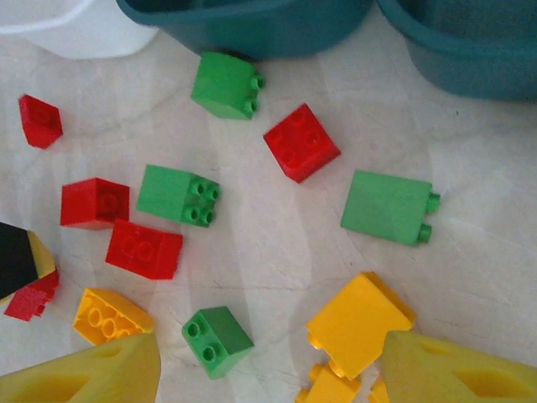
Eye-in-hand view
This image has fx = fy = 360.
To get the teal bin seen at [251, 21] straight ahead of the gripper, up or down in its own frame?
You'd move up.
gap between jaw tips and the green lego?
approx 0.110 m
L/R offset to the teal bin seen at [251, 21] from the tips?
About 0.009 m left, I think.
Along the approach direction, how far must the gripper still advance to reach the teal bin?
Close to 0.139 m.
